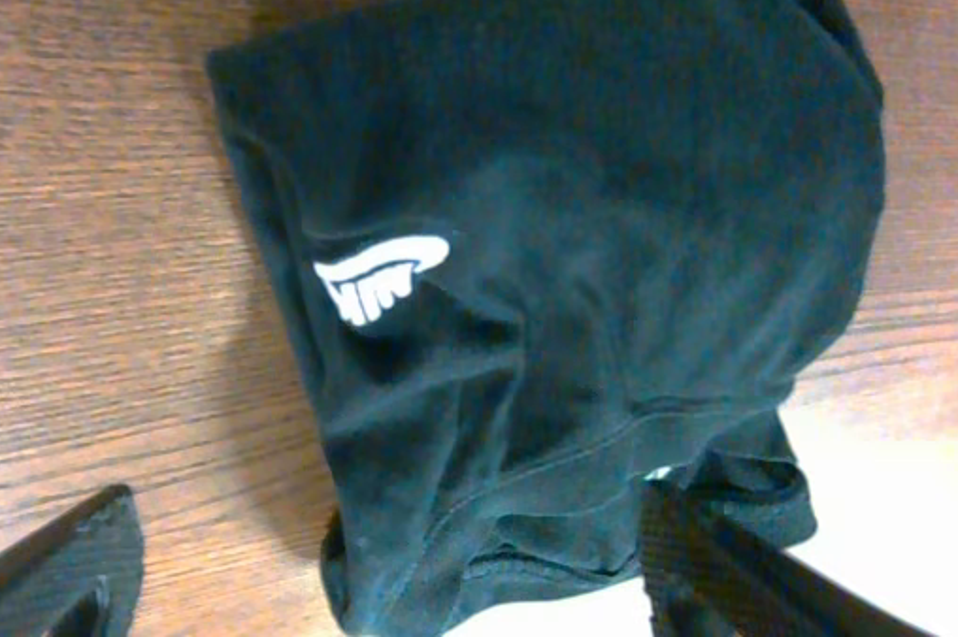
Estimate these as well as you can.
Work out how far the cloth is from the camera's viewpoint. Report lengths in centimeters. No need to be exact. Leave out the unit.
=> 12
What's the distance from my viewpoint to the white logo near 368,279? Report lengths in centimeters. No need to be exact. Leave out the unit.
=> 12
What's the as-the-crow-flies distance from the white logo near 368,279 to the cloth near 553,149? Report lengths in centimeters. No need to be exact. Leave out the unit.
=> 4
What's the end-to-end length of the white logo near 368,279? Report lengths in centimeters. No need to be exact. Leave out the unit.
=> 2
